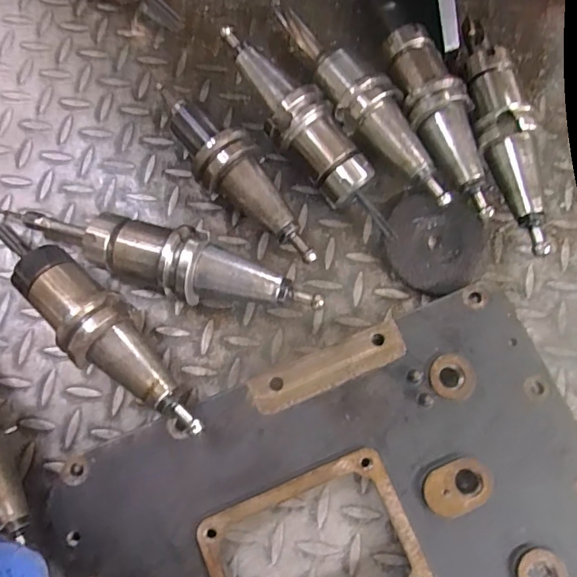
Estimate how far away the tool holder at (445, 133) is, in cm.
44.9
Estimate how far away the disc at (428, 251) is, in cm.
44.1
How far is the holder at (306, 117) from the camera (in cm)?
44.8
